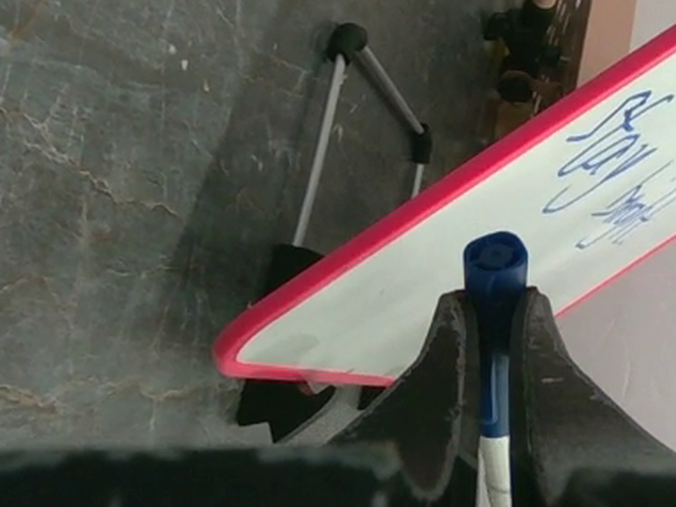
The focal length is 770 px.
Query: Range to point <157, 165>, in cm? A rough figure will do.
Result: 23 cm
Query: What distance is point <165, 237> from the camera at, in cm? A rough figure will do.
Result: 24 cm
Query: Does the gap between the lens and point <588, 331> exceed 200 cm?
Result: No
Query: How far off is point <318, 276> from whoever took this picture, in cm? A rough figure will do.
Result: 22 cm
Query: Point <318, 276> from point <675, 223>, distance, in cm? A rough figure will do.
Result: 32 cm
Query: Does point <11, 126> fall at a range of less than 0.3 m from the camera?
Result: Yes
